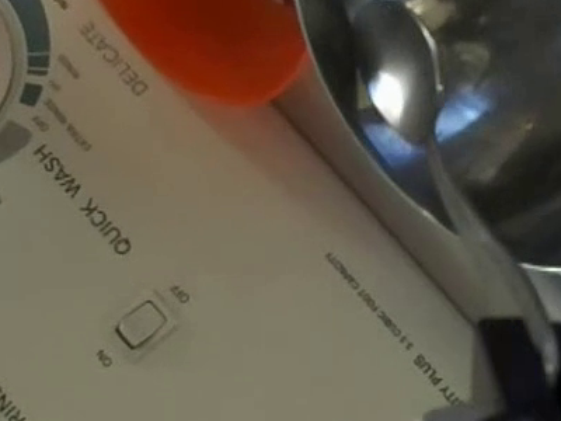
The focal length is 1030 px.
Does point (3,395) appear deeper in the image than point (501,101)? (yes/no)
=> Yes.
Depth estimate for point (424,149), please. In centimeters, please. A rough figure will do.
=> Its depth is about 26 cm.
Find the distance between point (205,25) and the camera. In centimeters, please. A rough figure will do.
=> About 37 cm from the camera.
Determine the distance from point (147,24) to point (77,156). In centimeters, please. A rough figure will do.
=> Close to 5 cm.
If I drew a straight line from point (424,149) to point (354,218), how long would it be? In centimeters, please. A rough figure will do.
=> Around 10 cm.
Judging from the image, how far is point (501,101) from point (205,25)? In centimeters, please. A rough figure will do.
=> Straight line: 14 cm.
